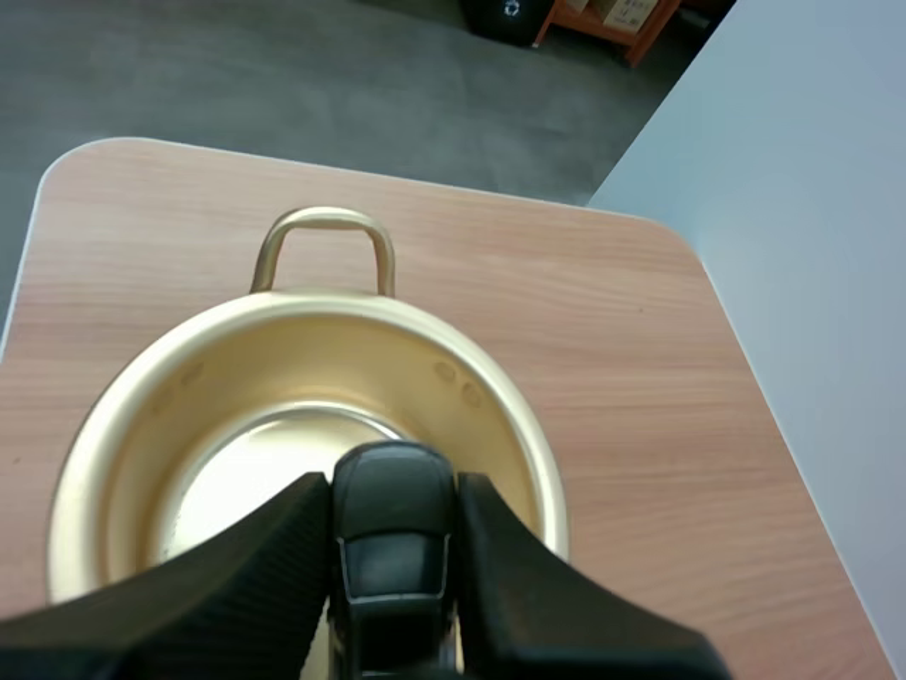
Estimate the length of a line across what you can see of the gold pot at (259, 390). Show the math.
Real span ~ 15.1 cm
Opposite edges: (90, 413), (507, 376)
Span in pixels = sqrt((507 - 90)**2 + (413 - 376)**2) = 419 px
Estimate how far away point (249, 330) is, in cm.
21.0
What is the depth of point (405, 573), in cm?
9.9
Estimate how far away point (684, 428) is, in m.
0.36
